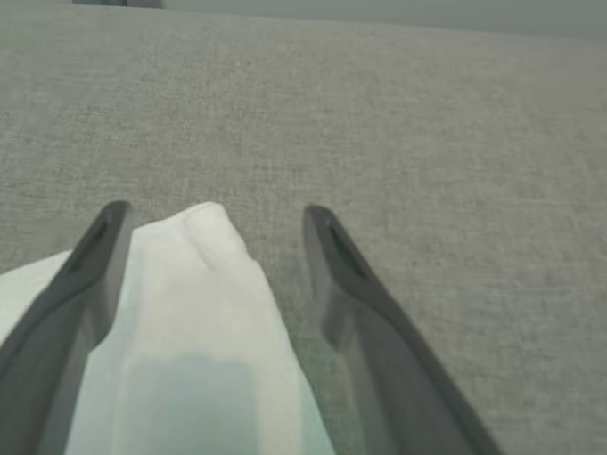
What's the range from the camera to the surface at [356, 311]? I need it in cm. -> 8.2 cm
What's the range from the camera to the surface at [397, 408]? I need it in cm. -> 6.9 cm
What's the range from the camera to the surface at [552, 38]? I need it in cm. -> 22.7 cm
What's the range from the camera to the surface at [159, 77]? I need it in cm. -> 17.2 cm
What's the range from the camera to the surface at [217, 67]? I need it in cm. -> 18.0 cm
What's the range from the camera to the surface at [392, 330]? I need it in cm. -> 7.8 cm
